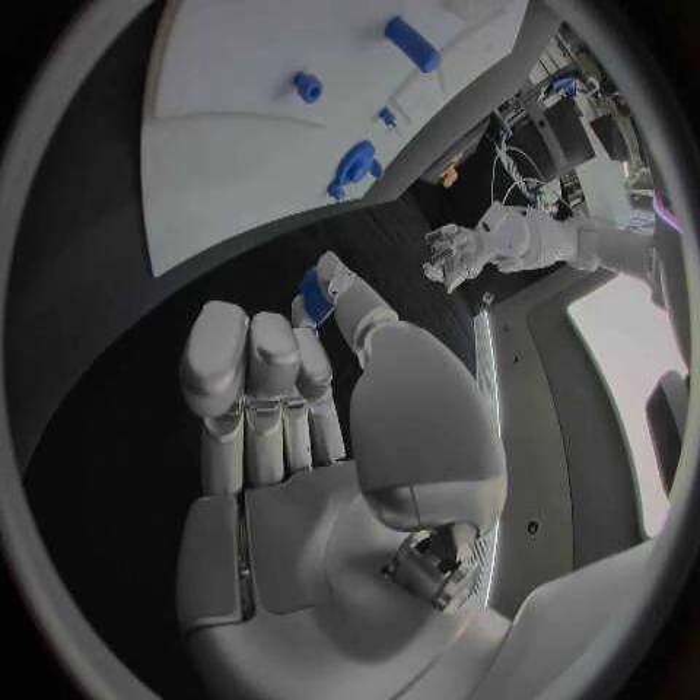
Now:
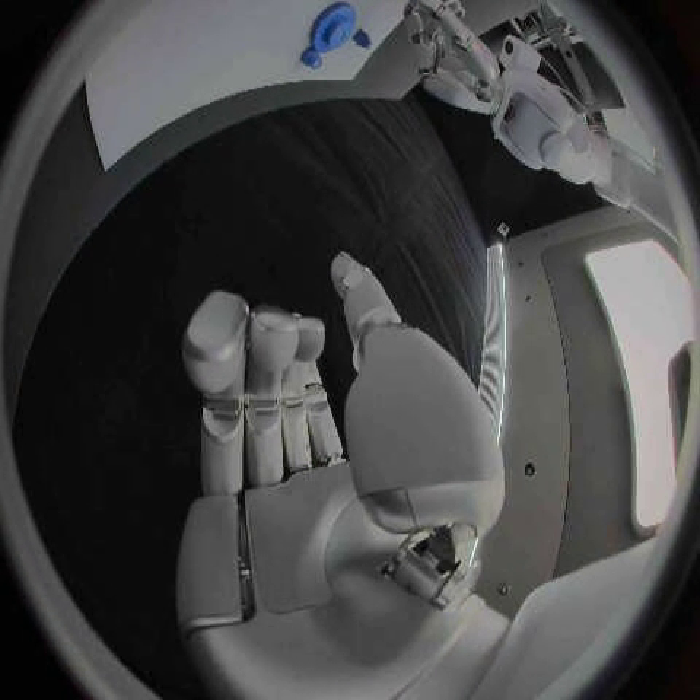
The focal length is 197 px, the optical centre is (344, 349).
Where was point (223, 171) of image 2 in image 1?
[236, 257]
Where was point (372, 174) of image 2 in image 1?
[367, 262]
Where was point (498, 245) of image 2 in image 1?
[483, 314]
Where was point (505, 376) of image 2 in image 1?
[498, 440]
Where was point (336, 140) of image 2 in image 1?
[335, 231]
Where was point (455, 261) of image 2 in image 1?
[444, 336]
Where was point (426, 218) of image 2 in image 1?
[416, 299]
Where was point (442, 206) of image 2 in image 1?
[430, 285]
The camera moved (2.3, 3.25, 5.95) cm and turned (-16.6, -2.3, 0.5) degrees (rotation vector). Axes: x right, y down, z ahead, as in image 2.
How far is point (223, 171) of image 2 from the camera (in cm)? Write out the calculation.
Match in image 1: (236, 257)
Lens distortion: too large to triangulate
Depth by eye ≈ 44.2 cm
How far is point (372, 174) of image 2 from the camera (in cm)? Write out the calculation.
Match in image 1: (367, 262)
Lens distortion: too large to triangulate
Depth by eye ≈ 84.1 cm
